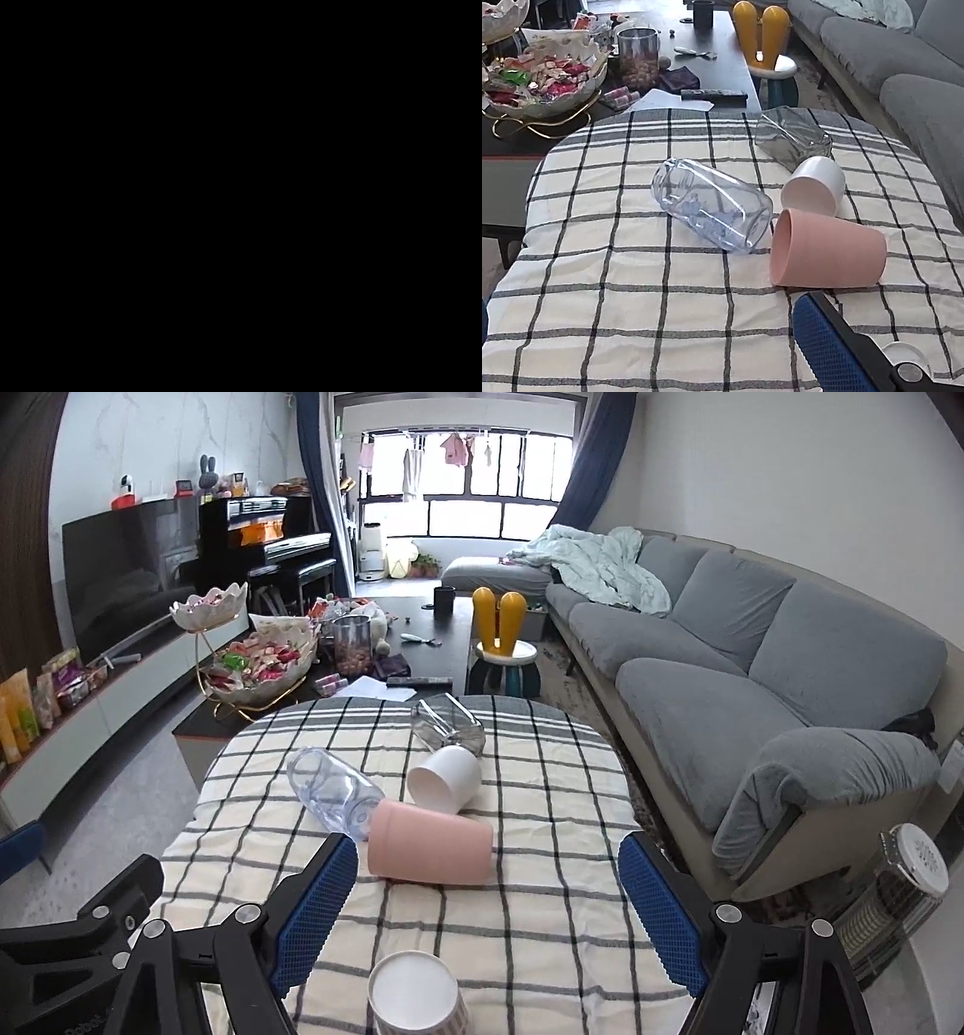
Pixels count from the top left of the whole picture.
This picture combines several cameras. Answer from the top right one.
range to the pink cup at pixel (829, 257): 32.8 cm
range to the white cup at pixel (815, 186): 39.6 cm
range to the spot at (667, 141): 54.6 cm
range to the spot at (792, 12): 218.9 cm
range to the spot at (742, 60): 109.5 cm
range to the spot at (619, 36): 80.3 cm
